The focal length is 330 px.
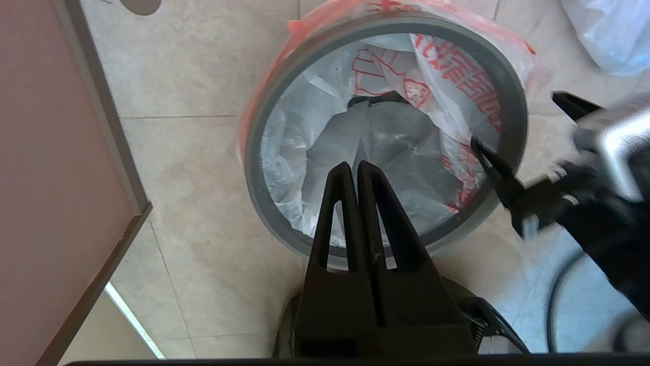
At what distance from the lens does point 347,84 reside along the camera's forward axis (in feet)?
1.23

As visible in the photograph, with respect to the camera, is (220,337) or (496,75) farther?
(220,337)

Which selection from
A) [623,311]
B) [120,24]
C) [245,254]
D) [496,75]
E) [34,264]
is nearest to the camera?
[496,75]

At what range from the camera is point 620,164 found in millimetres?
211

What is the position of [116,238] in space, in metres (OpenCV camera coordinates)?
(-0.345, 0.084, 0.545)

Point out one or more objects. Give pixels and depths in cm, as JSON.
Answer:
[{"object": "bin", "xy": [510, 101], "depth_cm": 28.3}, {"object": "new bag", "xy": [452, 76], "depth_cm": 29.2}]

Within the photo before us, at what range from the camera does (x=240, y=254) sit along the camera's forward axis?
0.73 meters

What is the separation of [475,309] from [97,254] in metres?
0.62

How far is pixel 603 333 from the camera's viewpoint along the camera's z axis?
990mm

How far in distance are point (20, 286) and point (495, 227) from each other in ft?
2.74

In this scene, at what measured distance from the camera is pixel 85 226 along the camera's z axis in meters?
0.47

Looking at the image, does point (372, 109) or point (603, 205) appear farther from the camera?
point (372, 109)

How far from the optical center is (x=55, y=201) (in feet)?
1.36

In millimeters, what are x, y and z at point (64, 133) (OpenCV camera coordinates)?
(-342, -71, 431)

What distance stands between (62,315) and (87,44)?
374 millimetres

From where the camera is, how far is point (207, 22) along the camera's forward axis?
19.14 inches

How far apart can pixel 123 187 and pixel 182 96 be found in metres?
0.19

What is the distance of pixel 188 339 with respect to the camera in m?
0.87
